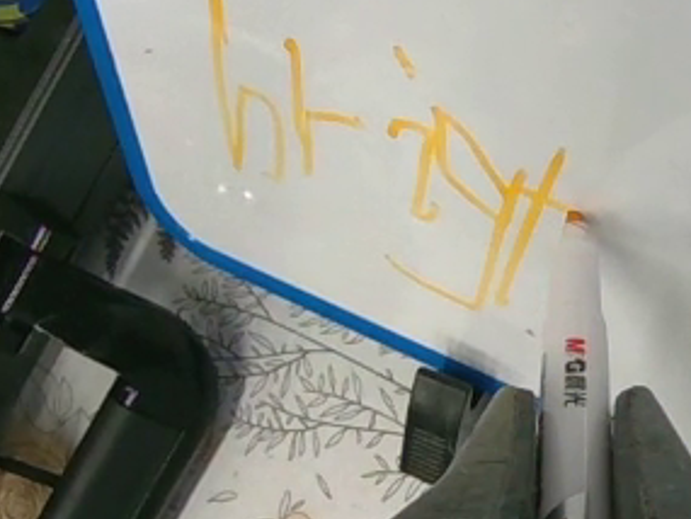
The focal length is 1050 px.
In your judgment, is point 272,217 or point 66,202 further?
point 66,202

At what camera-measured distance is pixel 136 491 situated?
0.293m

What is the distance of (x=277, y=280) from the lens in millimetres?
268

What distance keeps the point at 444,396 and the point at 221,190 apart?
7.0 centimetres

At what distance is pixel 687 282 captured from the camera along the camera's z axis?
0.583 feet

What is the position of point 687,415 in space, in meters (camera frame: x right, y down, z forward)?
(0.069, 0.032, 0.203)

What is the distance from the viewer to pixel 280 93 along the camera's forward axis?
8.33 inches

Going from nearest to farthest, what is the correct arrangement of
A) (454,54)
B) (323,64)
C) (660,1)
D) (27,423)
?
1. (660,1)
2. (454,54)
3. (323,64)
4. (27,423)

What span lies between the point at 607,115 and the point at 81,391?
0.193 metres

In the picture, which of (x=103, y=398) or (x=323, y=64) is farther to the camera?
(x=103, y=398)

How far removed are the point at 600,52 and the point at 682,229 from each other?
0.035 meters

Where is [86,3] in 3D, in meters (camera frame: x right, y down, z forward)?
(-0.052, -0.053, 0.235)

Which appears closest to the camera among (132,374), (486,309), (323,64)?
(323,64)

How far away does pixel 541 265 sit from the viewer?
0.651ft

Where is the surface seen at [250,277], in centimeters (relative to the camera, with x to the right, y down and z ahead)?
(-2.2, 0.5, 27.7)

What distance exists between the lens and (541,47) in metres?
0.161

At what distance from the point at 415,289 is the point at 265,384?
0.080m

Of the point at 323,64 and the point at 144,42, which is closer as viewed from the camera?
the point at 323,64

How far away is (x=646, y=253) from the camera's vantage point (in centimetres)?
17.9

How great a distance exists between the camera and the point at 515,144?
0.181 m

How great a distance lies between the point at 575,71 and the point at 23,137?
0.162 m

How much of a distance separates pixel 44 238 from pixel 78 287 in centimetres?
1.4

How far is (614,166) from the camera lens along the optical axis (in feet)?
0.554
